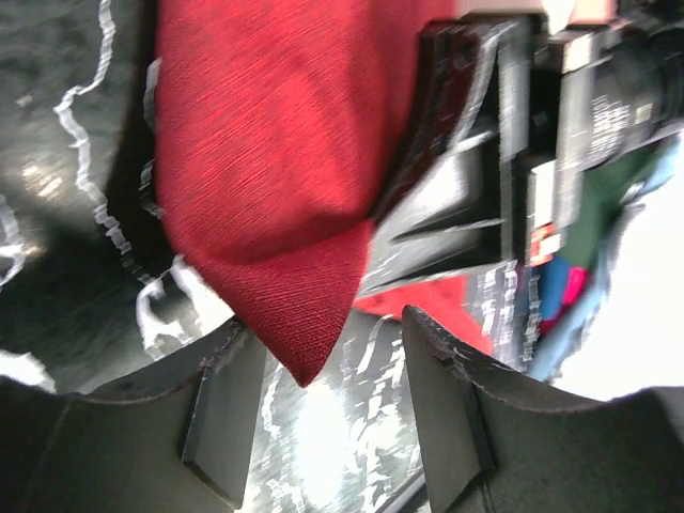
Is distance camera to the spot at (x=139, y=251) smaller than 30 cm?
Yes
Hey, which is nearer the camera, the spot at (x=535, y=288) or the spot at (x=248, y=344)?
The spot at (x=248, y=344)
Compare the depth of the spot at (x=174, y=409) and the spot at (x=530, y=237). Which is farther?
The spot at (x=530, y=237)
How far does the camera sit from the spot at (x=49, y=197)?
Approximately 11.5 cm
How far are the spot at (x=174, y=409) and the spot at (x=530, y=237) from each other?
Approximately 15.8 cm
